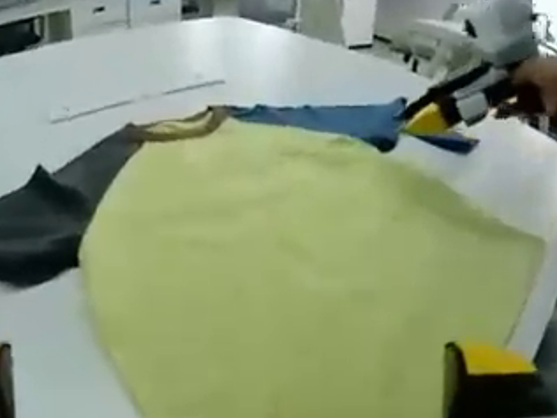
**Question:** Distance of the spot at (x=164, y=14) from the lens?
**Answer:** 224.2cm

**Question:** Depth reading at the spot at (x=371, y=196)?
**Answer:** 36.5cm

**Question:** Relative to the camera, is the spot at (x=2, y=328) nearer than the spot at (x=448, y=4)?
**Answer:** Yes

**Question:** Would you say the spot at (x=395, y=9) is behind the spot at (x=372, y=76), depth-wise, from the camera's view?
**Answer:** Yes

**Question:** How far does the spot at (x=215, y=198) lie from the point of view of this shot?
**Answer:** 33.5cm

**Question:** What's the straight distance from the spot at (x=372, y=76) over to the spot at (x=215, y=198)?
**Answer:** 52.9cm

